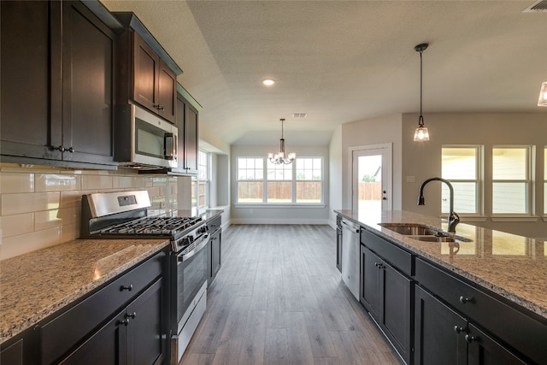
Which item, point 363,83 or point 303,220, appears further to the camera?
point 303,220

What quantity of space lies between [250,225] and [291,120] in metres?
3.27

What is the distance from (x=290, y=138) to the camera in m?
6.99

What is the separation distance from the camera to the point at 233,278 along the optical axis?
3.24 m

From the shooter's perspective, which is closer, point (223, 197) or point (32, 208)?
point (32, 208)

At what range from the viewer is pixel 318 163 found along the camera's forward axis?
741 cm

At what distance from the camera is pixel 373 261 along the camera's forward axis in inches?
83.2

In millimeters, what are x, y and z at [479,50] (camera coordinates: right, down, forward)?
(2180, -1390, 2562)

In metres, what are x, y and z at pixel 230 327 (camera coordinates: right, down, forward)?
(-0.39, 1.30, 2.17)

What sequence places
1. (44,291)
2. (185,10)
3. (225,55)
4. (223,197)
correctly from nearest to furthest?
(44,291) < (185,10) < (225,55) < (223,197)

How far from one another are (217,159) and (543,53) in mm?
6341

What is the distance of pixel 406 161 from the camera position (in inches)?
192

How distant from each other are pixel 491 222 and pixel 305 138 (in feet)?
15.0

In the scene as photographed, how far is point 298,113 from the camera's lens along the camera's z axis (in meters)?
4.90

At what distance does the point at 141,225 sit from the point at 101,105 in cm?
95

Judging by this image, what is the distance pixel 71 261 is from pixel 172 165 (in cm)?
114

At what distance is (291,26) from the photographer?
7.05ft

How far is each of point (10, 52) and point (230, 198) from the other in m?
6.38

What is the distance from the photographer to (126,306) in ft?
3.92

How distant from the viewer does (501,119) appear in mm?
4887

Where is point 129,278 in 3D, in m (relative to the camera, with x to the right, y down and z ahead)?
(-0.72, 0.48, 1.22)

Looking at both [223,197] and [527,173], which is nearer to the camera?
[527,173]

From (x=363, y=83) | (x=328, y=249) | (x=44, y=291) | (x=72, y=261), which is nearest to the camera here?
(x=44, y=291)
